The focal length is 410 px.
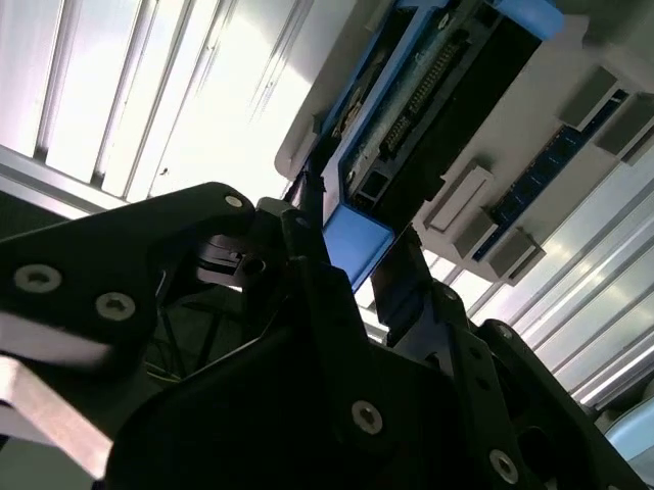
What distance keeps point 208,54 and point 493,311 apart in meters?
0.304

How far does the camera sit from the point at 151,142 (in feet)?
0.919

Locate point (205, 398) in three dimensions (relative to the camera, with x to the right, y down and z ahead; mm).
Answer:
(-19, 24, 63)

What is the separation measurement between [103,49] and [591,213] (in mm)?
362

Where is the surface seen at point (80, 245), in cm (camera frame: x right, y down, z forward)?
(-4.3, 0.0, 7.1)

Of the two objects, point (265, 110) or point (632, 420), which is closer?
point (265, 110)

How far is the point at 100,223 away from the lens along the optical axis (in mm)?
78

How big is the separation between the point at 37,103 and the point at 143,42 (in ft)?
0.285

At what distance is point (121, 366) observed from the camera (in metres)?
0.062

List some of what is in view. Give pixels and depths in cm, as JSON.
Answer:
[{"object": "disk", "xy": [357, 246], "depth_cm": 12.7}]

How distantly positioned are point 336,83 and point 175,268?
0.201 meters

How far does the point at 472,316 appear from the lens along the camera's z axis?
361 millimetres

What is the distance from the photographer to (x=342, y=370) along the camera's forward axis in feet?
0.228

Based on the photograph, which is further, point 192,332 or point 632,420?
point 192,332

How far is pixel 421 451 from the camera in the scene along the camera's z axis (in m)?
0.070

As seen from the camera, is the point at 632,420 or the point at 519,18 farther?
the point at 632,420

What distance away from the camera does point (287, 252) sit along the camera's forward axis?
104 millimetres

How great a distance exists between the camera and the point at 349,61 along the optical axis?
248 mm
